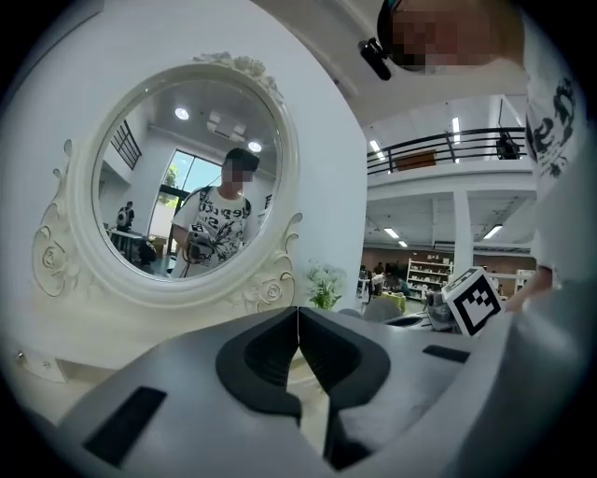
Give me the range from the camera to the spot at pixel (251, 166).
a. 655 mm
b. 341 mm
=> b. 341 mm
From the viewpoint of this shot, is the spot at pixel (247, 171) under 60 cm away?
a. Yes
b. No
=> a. Yes
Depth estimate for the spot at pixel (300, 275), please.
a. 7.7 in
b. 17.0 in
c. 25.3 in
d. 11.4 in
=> b. 17.0 in
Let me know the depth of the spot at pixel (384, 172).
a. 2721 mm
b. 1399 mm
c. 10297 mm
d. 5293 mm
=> a. 2721 mm
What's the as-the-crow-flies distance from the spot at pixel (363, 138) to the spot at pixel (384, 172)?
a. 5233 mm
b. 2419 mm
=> b. 2419 mm
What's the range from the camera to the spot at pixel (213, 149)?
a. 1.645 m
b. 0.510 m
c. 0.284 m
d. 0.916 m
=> c. 0.284 m
